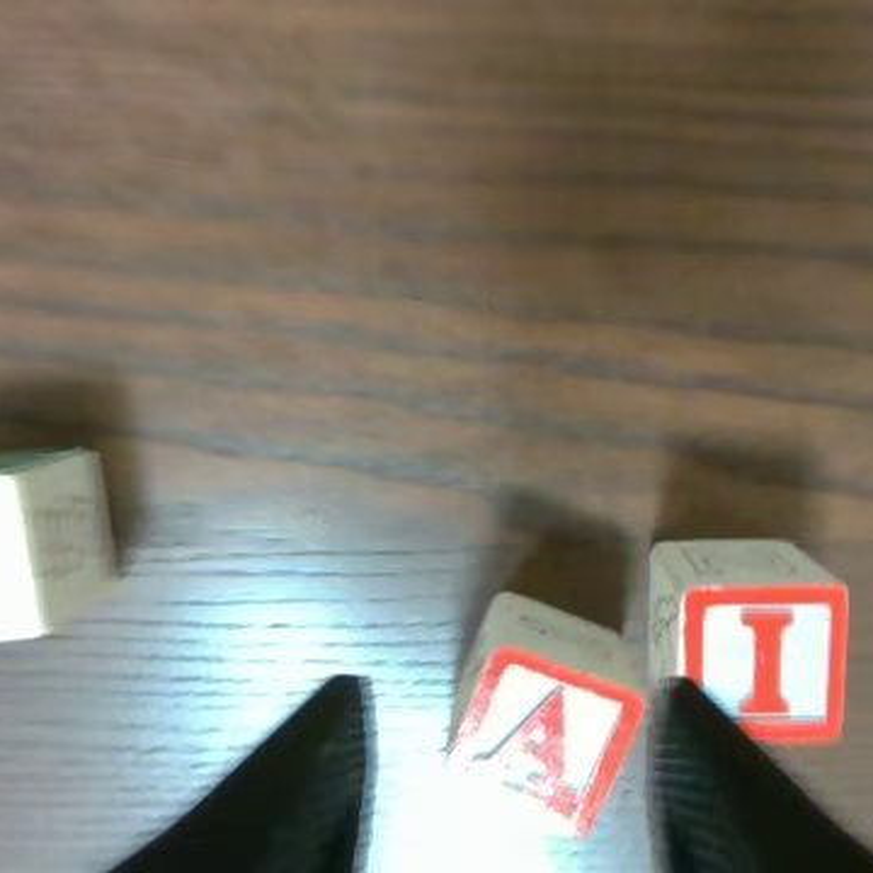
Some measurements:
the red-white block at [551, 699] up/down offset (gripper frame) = down by 3.1 cm
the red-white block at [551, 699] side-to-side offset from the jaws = right by 0.9 cm
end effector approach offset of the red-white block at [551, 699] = 3.4 cm
